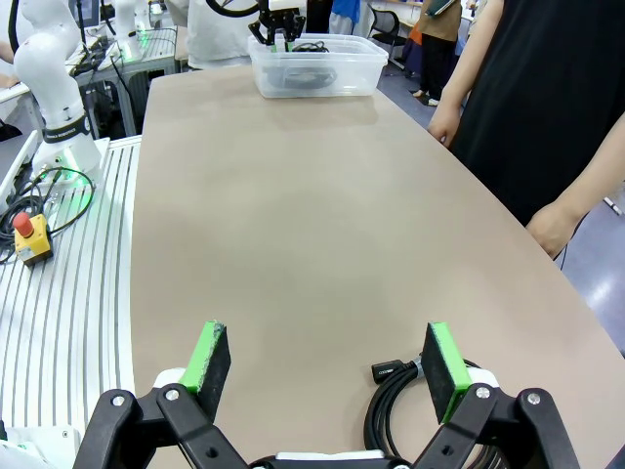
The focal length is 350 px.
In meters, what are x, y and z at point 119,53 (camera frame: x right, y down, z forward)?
(-1.031, -1.007, 1.481)

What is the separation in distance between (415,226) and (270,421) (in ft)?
1.111

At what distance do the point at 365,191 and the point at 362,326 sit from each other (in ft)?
0.819

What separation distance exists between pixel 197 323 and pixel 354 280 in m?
0.191

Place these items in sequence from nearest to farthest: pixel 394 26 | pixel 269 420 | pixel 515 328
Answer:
pixel 269 420 < pixel 515 328 < pixel 394 26

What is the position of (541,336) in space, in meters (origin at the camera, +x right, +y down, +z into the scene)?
(0.290, 0.119, 0.377)

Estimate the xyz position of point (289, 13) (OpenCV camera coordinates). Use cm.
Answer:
(-5.5, -50.8, 66.4)

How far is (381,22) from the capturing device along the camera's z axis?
3.136 meters

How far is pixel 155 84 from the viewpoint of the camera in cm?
85.5

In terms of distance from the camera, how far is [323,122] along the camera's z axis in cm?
71.6

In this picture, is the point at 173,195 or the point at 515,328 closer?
the point at 515,328

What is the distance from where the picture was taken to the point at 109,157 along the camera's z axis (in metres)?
0.846

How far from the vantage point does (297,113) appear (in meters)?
0.740

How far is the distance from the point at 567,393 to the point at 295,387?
326 mm

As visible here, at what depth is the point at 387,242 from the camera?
0.477 meters

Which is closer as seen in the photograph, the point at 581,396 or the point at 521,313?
the point at 581,396

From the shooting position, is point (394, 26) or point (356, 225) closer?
point (356, 225)

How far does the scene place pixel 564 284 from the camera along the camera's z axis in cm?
43.9

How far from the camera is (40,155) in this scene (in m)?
0.683

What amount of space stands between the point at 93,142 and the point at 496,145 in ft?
3.194

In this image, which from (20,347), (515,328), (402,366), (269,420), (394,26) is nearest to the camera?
(269,420)

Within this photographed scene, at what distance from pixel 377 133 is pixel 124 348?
62.0 centimetres

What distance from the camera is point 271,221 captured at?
1.606 ft
